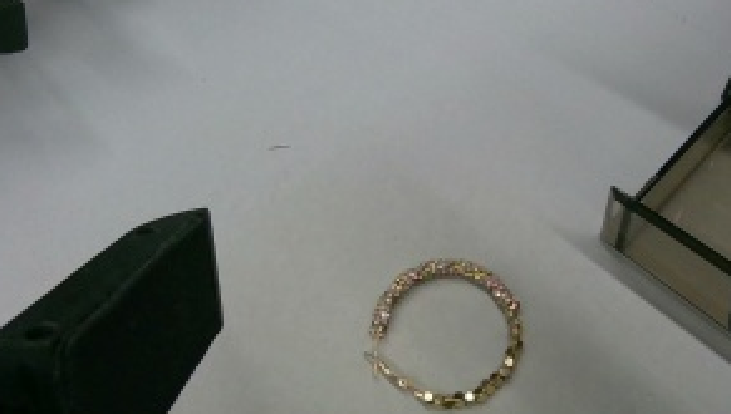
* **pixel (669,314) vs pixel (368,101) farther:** pixel (368,101)
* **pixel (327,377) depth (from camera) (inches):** 6.3
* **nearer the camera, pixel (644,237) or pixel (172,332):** pixel (172,332)
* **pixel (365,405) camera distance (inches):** 6.1
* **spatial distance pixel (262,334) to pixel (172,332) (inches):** 3.8
